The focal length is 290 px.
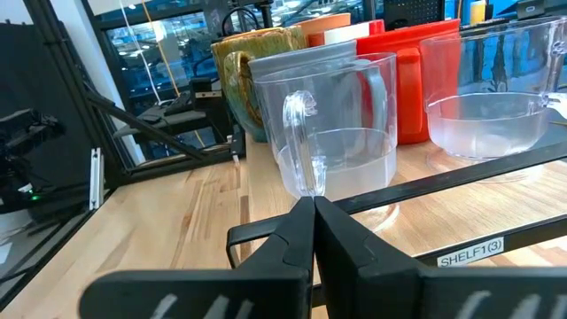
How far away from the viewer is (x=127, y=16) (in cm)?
259.8

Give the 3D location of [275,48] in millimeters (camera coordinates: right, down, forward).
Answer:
(-15, -128, 329)

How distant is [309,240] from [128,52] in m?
3.25

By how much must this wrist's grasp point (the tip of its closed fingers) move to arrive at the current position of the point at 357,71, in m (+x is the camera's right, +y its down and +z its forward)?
(0.031, -0.072, 0.066)

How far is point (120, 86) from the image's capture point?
2855 mm

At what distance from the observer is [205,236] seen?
0.46 m

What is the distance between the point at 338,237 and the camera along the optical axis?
0.07 m

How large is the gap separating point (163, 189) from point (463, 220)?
25.40 inches

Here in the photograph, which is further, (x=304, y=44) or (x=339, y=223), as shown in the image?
(x=304, y=44)

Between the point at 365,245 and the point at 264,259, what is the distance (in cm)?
2.5

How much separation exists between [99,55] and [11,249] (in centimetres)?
271.2

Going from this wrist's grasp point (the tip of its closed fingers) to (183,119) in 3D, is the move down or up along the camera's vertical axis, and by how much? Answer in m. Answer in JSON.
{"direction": "up", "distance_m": 0.243}

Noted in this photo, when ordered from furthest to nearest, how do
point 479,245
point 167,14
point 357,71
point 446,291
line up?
point 167,14, point 357,71, point 479,245, point 446,291

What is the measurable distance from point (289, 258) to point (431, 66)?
194 mm

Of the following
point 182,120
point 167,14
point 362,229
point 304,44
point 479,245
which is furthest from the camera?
point 167,14

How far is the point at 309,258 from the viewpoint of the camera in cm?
6.3

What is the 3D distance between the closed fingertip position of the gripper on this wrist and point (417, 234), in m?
0.07

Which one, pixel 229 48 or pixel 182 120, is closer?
pixel 229 48

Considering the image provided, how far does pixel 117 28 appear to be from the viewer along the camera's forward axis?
263.8cm

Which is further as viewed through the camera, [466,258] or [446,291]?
[466,258]

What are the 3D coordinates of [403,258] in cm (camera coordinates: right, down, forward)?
(2.5, 2.1, 6.2)

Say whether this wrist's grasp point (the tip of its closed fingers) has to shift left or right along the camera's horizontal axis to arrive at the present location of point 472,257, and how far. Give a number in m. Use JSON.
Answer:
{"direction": "right", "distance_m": 0.079}

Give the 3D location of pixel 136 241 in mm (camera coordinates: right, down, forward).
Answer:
(-262, 141, 491)

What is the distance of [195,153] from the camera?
2.622 feet

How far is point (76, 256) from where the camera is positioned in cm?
48.3

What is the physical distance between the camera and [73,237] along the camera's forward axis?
1.797 feet

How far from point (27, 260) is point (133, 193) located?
0.22 metres
